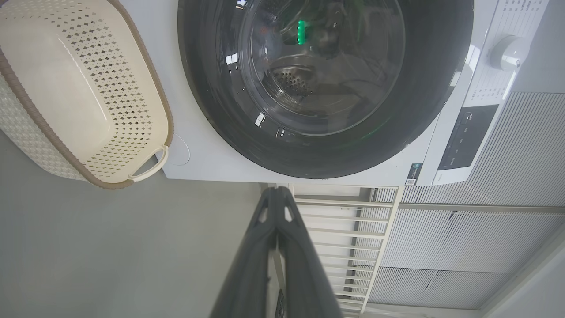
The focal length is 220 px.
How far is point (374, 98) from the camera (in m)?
0.395
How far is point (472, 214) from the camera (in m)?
1.309
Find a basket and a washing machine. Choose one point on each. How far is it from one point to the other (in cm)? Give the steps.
Basket: at (87, 122), depth ≈ 39.9 cm
Washing machine: at (330, 92), depth ≈ 42.7 cm
Difference in the image plane ≈ 47.3 cm
Depth difference = 42.7 − 39.9 = 2.8 cm
Straight-line distance = √(difference in the image plane² + depth difference²) = √(47.3² + 2.8²) = 47.4 cm
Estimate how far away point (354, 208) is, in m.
1.545
